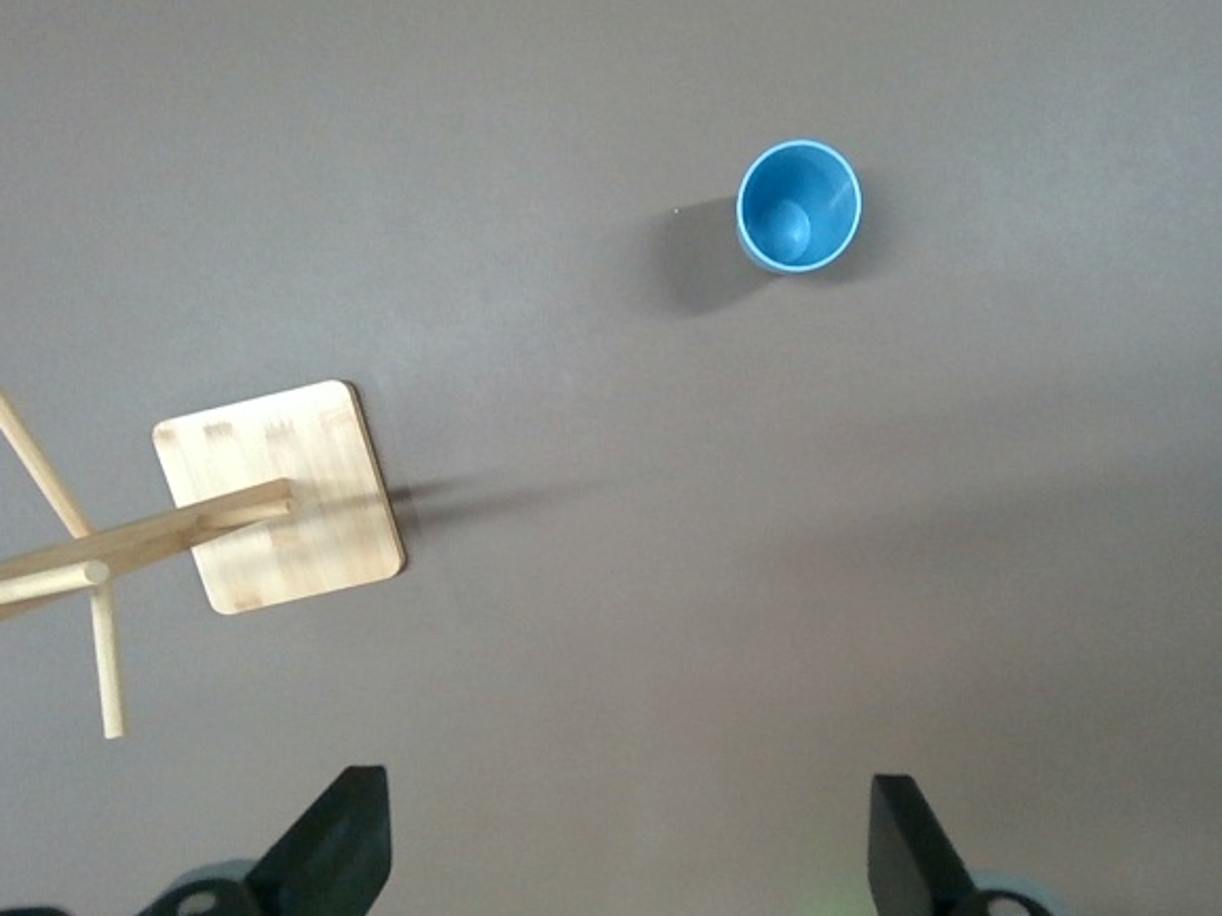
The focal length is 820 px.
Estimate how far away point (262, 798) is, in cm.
68.9
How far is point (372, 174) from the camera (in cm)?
60.5
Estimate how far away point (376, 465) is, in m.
0.64
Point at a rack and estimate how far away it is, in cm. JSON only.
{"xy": [256, 505], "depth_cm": 54.6}
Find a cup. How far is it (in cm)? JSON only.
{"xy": [800, 203], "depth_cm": 60.0}
